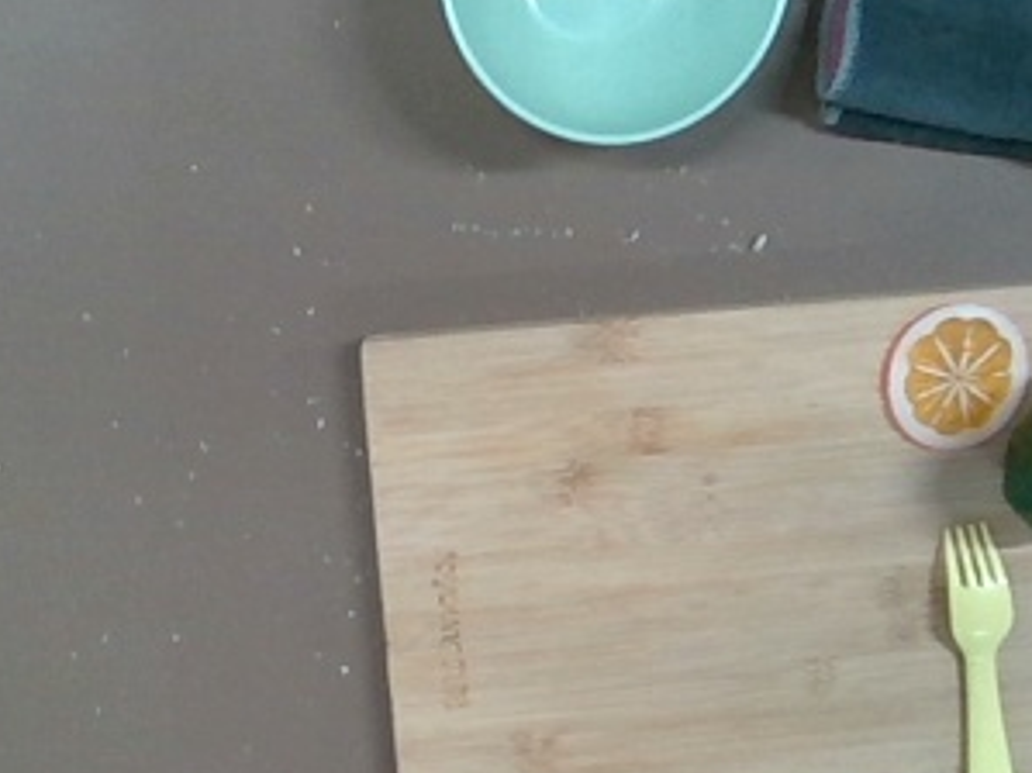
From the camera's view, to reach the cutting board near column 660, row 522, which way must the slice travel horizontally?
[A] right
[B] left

B

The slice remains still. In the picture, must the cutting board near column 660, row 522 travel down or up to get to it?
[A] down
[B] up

B

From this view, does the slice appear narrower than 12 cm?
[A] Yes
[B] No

A

